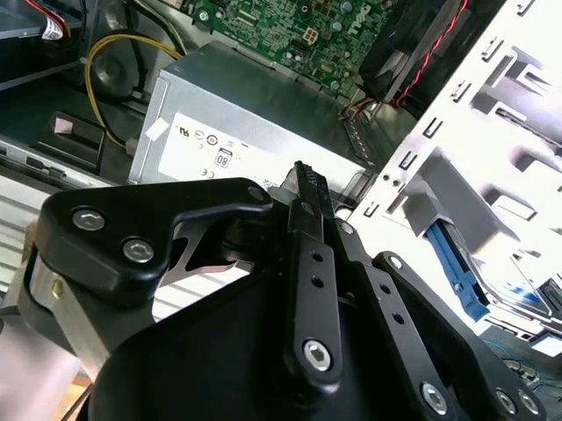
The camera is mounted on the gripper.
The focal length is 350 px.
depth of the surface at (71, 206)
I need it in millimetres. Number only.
76
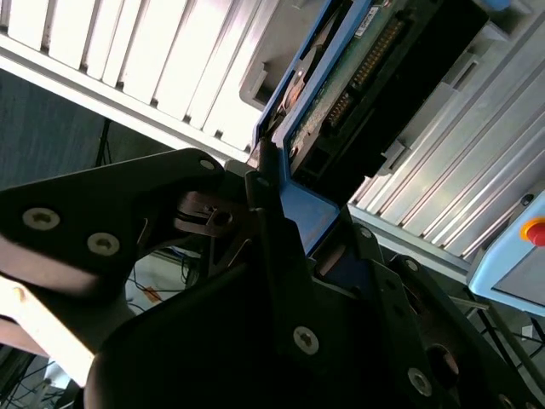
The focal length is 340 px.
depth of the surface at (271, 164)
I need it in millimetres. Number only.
140
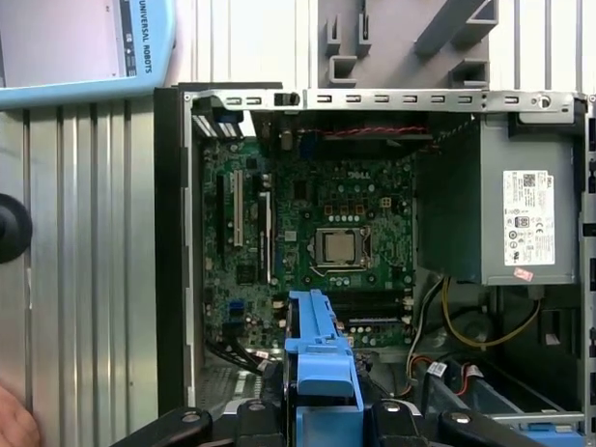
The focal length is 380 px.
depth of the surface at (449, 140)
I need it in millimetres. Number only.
368
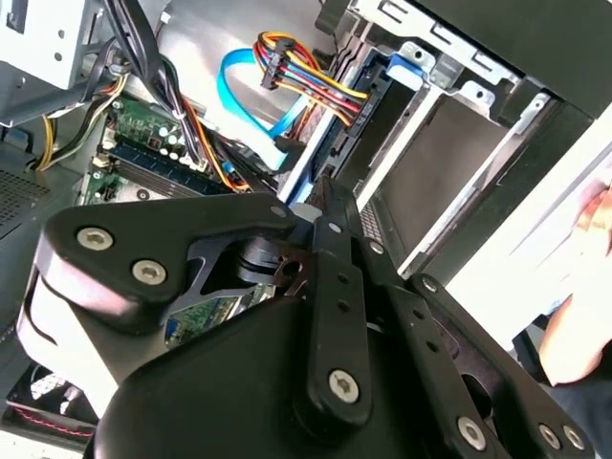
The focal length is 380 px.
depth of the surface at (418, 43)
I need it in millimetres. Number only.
168
